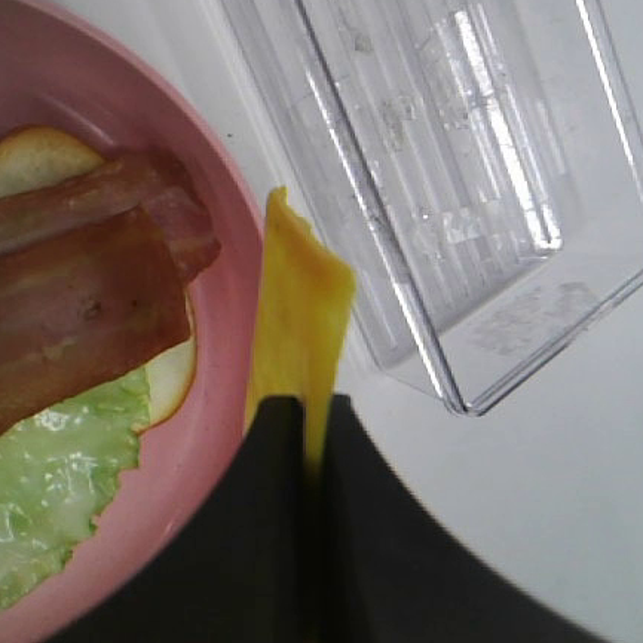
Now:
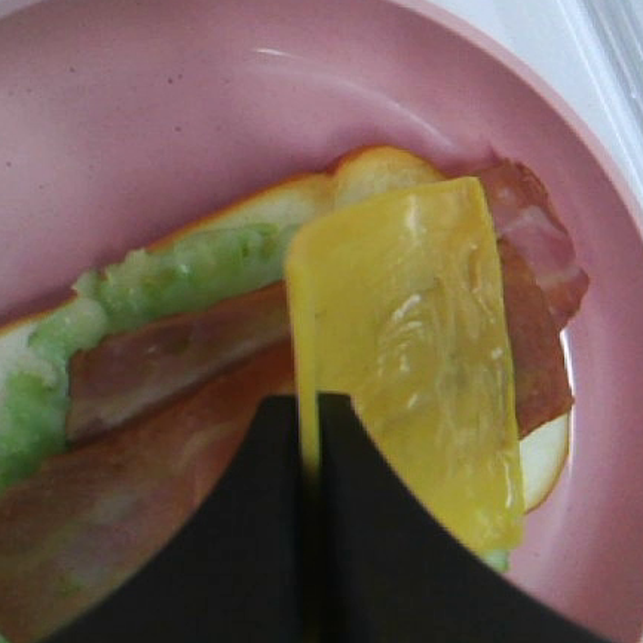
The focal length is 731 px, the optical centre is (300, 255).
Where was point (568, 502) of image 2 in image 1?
[203, 422]
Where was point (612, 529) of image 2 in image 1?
[233, 440]
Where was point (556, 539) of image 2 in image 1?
[192, 452]
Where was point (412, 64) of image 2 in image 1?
[74, 64]
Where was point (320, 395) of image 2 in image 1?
on the gripper
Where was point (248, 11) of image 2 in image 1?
out of view
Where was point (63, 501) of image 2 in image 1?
out of view
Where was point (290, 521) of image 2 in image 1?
on the gripper
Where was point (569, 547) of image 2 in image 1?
[201, 457]
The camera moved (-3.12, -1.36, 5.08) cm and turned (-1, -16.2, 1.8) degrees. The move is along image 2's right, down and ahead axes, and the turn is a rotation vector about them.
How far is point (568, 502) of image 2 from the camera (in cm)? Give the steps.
Same point in image 1: (203, 422)
Lens distortion: small
Corrected for the turn = (203, 422) rotated by (1, 16.2, -1.8) degrees = (416, 409)
Parallax in x = 416 - 568 = -152 px
Pixels from centre = 416 - 300 = 116 px
Depth = (focal length × move right - pixels from centre × move ahead) / parallax = (731 × (-3.12) - 116 × 5.08) / (-152) = (-2280.72 - 589.28) / (-152) = -2870 / (-152) = 18.9 cm
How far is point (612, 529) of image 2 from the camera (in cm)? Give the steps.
Same point in image 1: (233, 440)
Lens distortion: small
Corrected for the turn = (233, 440) rotated by (1, 16.2, -1.8) degrees = (447, 428)
Parallax in x = 447 - 612 = -165 px
Pixels from centre = 447 - 300 = 147 px
Depth = (focal length × move right - pixels from centre × move ahead) / parallax = (731 × (-3.12) - 147 × 5.08) / (-165) = (-2280.72 - 746.76) / (-165) = -3027.48 / (-165) = 18.3 cm
